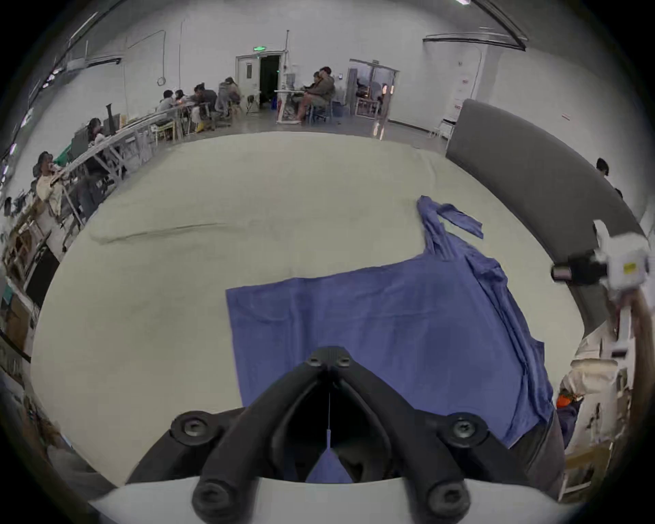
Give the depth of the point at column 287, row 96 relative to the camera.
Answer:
approx. 2947 mm
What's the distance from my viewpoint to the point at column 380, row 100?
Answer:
approx. 5110 mm
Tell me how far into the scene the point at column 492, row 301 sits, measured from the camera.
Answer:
approx. 312 mm
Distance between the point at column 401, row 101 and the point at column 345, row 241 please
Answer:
approx. 7866 mm
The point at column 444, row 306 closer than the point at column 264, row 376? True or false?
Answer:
false
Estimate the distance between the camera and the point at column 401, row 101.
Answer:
approx. 5094 mm
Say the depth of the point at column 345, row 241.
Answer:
approx. 382 mm
